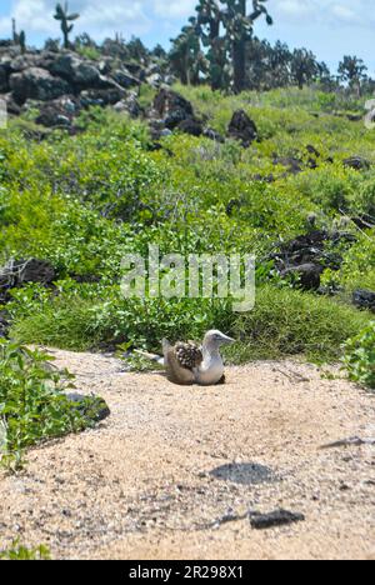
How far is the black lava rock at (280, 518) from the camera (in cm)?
272.9
